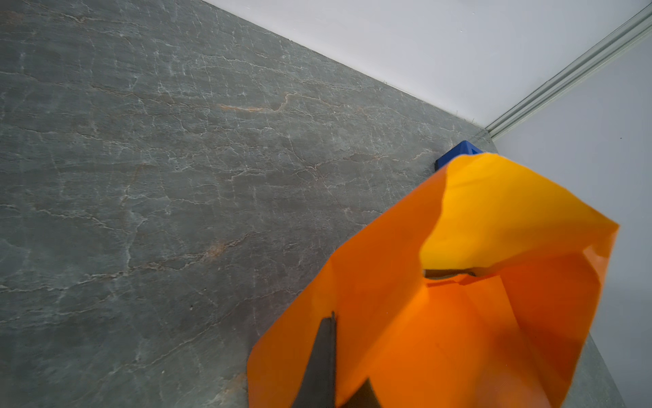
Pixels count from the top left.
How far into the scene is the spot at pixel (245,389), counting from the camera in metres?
0.178 metres

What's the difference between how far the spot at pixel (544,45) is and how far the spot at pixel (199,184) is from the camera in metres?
0.282 metres

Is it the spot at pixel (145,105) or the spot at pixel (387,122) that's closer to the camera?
the spot at pixel (145,105)

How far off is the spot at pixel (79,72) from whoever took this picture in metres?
0.223 metres

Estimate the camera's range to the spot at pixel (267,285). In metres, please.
0.218 metres

